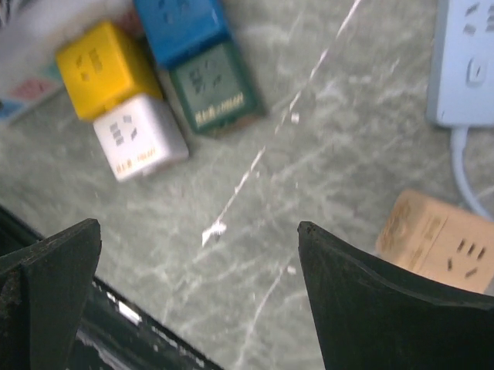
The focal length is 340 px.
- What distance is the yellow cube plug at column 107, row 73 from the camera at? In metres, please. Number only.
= 0.265
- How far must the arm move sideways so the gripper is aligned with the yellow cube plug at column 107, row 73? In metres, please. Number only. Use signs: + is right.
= -0.076
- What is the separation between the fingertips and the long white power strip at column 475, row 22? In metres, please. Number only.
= 0.249
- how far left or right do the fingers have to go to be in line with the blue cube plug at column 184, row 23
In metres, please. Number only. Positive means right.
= -0.014
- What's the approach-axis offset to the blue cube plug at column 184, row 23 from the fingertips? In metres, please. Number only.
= 0.164
